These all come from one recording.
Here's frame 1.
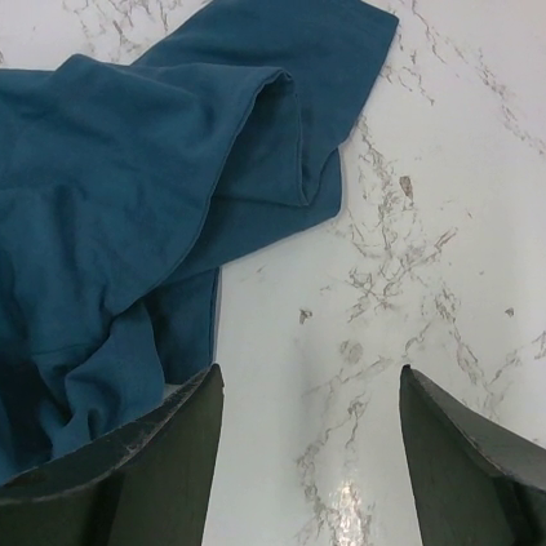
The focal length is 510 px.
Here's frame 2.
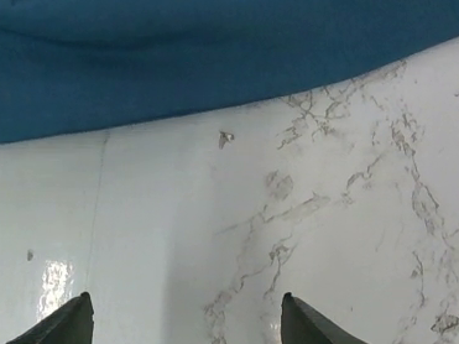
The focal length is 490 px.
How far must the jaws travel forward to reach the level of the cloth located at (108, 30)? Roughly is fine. approximately 120 mm
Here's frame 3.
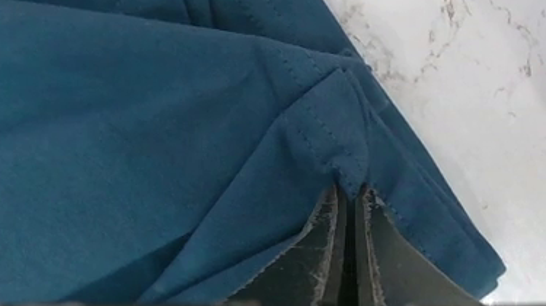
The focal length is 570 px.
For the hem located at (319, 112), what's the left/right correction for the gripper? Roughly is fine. 8 mm to the left
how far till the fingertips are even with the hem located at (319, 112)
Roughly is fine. approximately 17 mm
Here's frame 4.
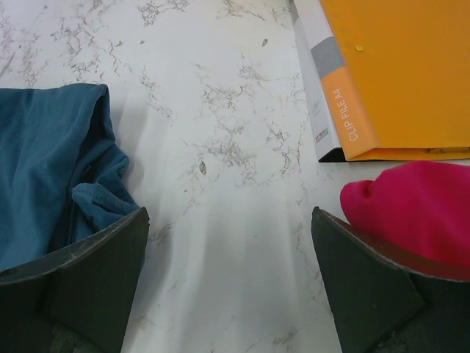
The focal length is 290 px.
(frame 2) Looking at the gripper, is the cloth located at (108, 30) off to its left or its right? left
